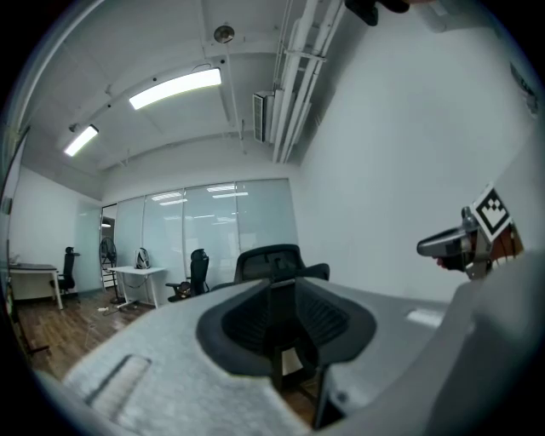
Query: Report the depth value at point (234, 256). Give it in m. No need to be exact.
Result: 2.1
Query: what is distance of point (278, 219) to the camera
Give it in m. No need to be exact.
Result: 2.4
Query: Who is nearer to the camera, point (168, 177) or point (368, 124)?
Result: point (368, 124)
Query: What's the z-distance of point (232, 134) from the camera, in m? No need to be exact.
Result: 2.5
